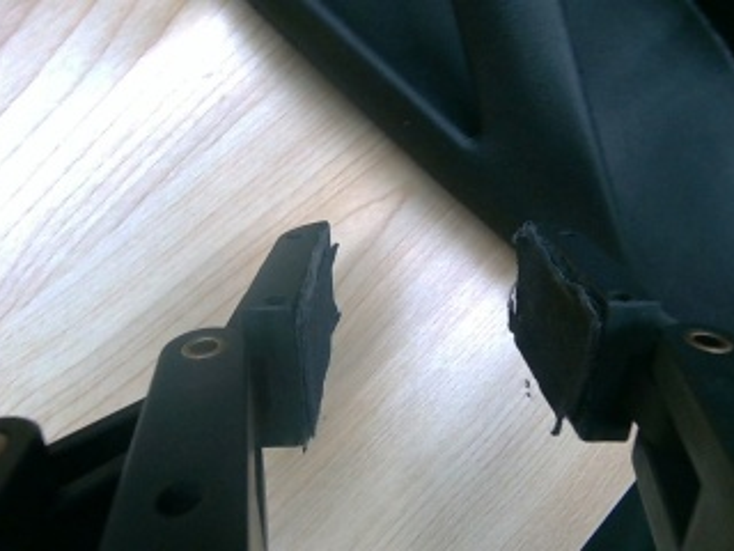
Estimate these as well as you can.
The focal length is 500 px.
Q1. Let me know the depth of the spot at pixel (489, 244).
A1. ~6.3 in

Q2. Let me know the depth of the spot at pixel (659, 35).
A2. ~6.2 in

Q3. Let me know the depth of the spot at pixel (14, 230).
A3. ~5.5 in

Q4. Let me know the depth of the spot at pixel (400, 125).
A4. ~5.6 in

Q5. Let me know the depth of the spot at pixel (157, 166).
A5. ~5.8 in

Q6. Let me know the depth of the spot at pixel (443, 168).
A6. ~5.7 in

